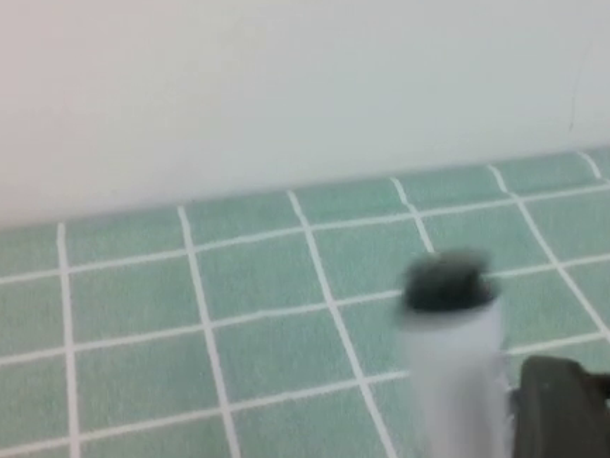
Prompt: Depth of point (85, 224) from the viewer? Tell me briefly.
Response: About 36.0 centimeters.

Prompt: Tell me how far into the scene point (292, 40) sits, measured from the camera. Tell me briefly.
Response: About 35.1 centimeters.

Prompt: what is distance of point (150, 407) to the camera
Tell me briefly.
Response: Somewhere near 28.4 centimeters.

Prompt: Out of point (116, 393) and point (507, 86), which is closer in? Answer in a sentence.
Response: Point (116, 393) is nearer.

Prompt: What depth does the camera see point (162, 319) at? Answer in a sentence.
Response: I'd estimate 31.6 centimeters.

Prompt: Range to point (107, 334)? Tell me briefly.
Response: Somewhere near 31.0 centimeters.

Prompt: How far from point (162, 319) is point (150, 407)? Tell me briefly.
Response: 4.2 centimeters

